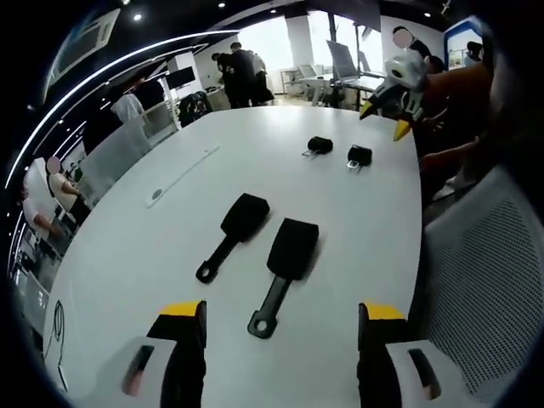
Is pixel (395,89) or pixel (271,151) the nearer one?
pixel (395,89)
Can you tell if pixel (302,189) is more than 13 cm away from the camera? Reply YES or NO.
YES
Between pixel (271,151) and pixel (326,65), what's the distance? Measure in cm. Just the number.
404.8
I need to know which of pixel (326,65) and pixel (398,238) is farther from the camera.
pixel (326,65)
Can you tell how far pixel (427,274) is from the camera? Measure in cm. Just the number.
18.5
